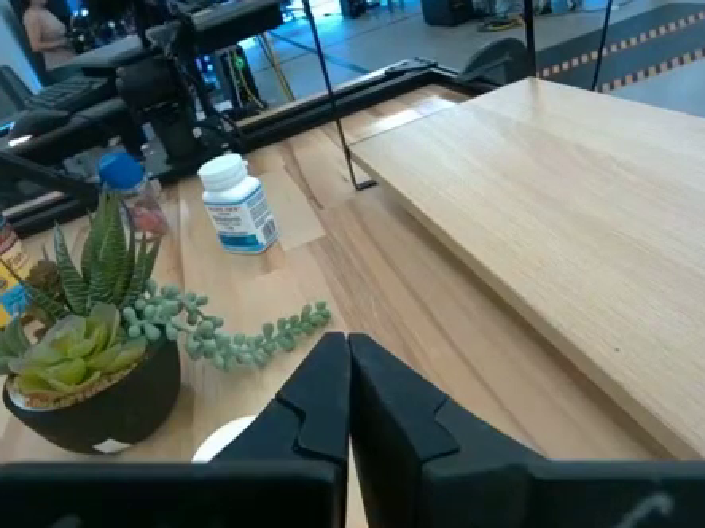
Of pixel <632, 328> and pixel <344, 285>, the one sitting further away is pixel <344, 285>.
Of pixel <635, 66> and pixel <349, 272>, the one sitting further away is pixel <635, 66>.
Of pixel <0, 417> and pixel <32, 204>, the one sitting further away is pixel <32, 204>.
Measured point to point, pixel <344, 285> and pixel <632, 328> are 20 cm apart.
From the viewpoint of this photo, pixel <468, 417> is 7 cm away.
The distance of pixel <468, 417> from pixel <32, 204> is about 84 cm.
